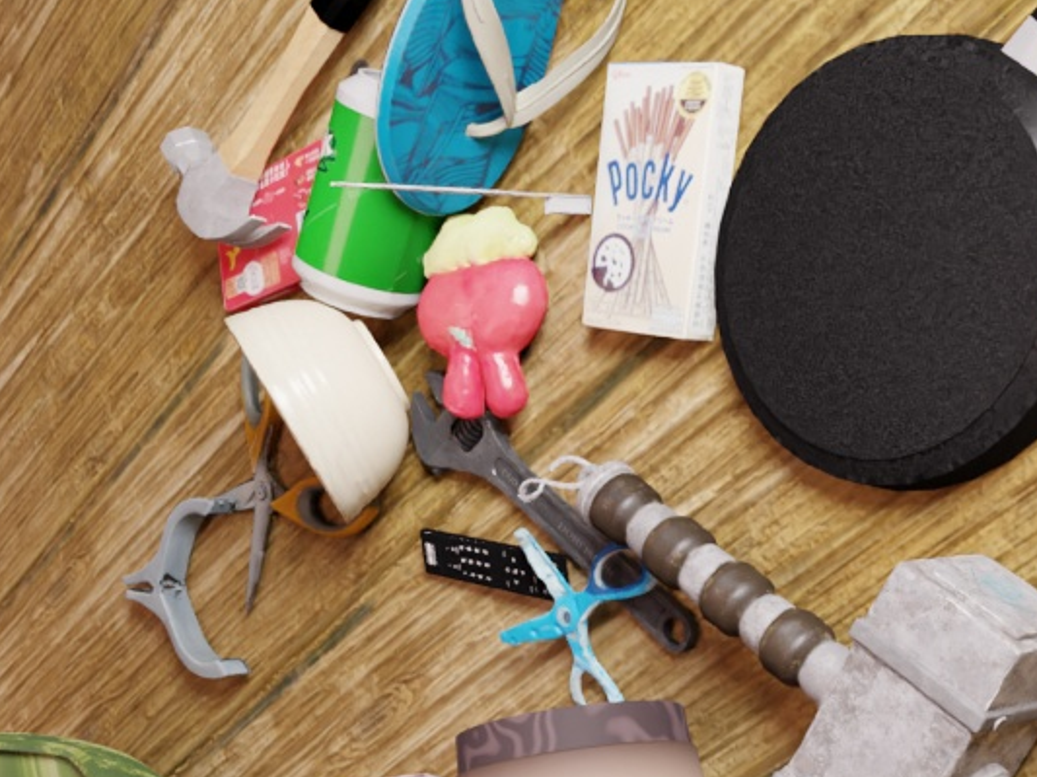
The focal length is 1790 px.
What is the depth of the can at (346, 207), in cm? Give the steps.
Opposite edges: (381, 71), (320, 301)
Real span parallel to the image plane ≈ 15.1 cm
Span in pixels = √((381 - 320)² + (301 - 71)²) = 238 px
Distance = focal length × real span / span in pixels = 1790 × 15.1 / 238 = 113.6 cm
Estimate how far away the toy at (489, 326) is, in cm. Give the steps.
Opposite edges: (481, 208), (481, 417)
Real span parallel to the image plane ≈ 12.7 cm
Span in pixels = 417 - 208 = 209 px
Distance = focal length × real span / span in pixels = 1790 × 12.7 / 209 = 108.8 cm
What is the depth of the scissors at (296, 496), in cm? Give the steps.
Opposite edges: (244, 355), (244, 608)
Real span parallel to the image plane ≈ 18.1 cm
Span in pixels = 608 - 355 = 253 px
Distance = focal length × real span / span in pixels = 1790 × 18.1 / 253 = 128.1 cm
